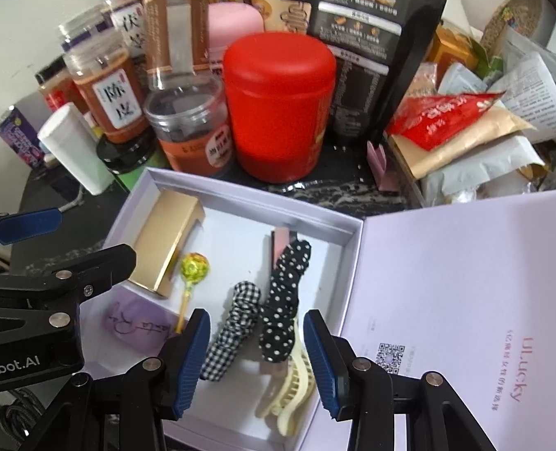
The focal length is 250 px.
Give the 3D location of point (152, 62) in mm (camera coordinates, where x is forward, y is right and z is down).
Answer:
(164, -102, -143)

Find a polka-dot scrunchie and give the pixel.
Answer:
[285, 300]

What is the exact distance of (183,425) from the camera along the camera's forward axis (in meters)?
0.154

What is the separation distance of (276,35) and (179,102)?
0.364 ft

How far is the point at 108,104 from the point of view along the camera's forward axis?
6.91 inches

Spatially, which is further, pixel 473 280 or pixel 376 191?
pixel 376 191

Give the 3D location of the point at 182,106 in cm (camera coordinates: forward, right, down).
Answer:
(20.1, -8.4, -11.0)

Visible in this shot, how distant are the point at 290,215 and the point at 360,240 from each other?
7.0 centimetres

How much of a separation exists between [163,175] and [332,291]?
8.07 inches

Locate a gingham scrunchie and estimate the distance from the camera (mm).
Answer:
(232,330), 195 mm

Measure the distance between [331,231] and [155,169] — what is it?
186 mm

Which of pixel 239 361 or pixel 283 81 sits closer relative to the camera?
pixel 283 81

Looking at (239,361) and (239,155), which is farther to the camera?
(239,155)

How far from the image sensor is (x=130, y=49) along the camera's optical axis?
0.564 feet

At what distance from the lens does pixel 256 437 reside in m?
0.174

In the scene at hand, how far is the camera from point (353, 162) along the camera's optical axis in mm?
314

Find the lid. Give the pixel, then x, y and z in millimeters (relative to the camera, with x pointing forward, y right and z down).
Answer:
[466, 295], at (115, 113, 38)

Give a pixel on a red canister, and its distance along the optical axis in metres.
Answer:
[279,108], 0.194 metres

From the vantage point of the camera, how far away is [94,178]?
0.264 meters

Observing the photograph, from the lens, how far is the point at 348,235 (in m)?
0.237

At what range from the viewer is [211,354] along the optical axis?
0.614 feet
